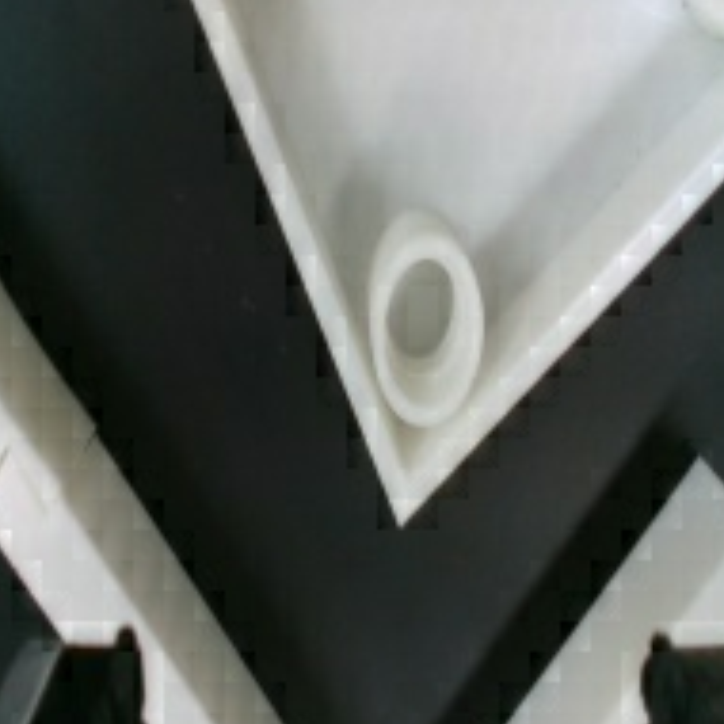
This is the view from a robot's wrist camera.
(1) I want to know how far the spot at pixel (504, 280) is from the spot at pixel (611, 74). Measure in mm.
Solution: 48 millimeters
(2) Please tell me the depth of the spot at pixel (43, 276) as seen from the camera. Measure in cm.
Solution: 19.4 centimeters
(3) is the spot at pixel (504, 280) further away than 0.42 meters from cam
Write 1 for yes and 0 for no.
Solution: 0
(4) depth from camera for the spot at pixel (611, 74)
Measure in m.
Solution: 0.193 meters
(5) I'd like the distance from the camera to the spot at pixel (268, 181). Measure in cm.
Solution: 16.3 centimeters
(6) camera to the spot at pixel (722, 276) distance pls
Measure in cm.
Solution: 20.8 centimeters
